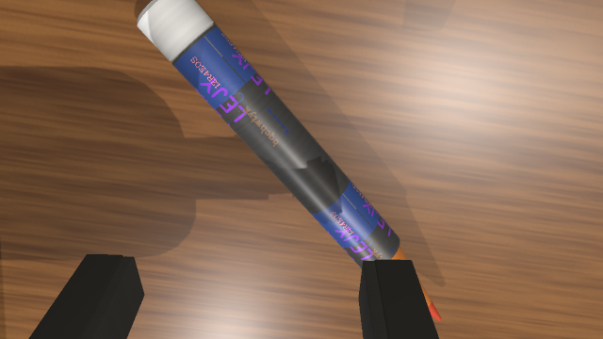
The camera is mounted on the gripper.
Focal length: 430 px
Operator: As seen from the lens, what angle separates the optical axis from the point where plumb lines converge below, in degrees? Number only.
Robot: 22
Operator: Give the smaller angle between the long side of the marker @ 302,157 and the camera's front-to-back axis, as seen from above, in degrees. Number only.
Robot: 40
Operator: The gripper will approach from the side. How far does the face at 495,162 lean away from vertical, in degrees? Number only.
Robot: 90
